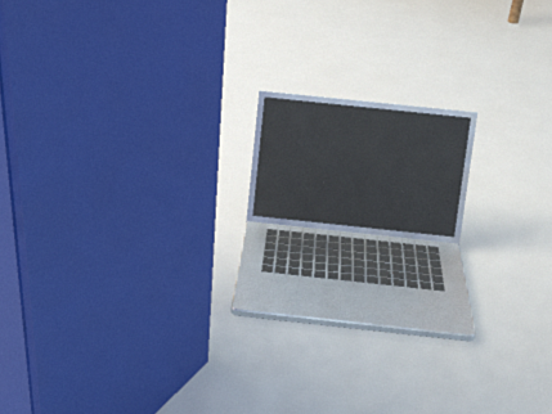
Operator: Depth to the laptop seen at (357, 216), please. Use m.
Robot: 1.37 m.
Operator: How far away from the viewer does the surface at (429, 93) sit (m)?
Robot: 1.87 m.
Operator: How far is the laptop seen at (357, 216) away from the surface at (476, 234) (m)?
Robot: 0.20 m.
